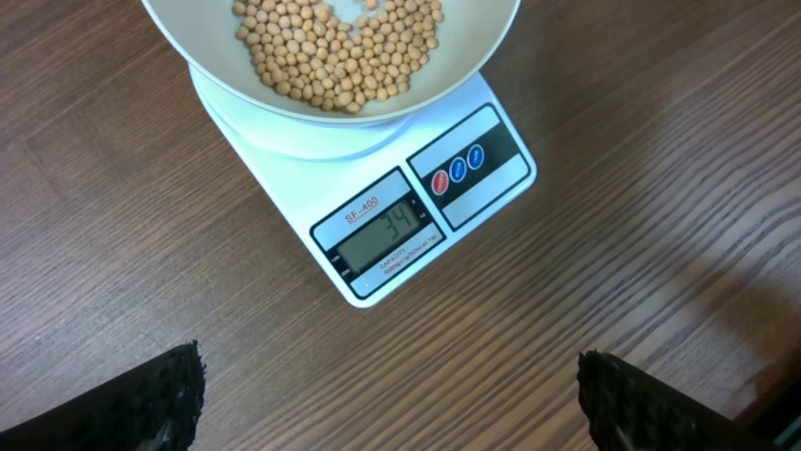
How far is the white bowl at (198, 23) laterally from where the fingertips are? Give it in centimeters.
9.5 cm to the left

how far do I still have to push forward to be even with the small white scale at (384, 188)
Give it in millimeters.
162 mm

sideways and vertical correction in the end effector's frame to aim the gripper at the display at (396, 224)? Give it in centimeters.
0.2 cm to the left, 3.7 cm down

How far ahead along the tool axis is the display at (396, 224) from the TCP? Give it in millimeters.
155 mm

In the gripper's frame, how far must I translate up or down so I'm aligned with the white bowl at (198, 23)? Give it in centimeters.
7.5 cm up

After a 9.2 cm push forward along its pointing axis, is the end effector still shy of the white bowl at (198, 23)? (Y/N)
Y

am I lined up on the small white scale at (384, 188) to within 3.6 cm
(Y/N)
Y

